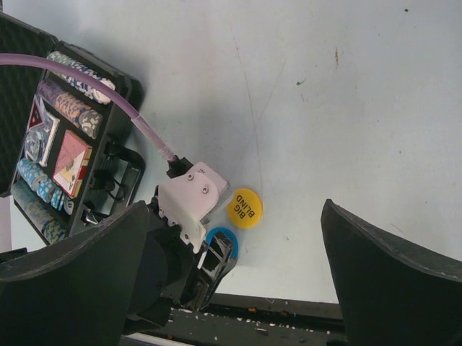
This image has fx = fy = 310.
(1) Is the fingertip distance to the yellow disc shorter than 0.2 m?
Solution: no
